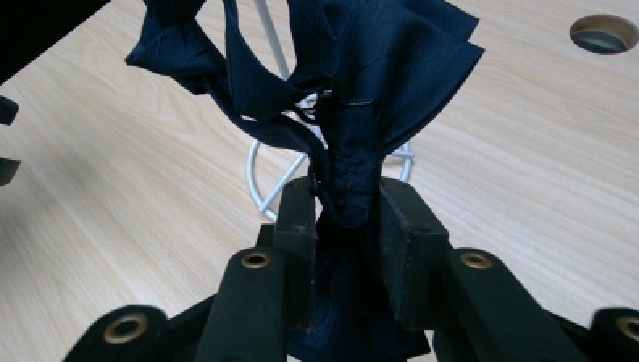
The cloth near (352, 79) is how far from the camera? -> ~9.3 cm.
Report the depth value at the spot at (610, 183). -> ~24.2 cm.
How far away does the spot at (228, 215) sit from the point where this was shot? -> ~28.7 cm.
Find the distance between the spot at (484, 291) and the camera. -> ~6.3 cm.
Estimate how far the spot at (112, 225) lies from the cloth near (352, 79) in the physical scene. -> ~29.3 cm.
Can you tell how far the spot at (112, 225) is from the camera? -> ~30.5 cm.
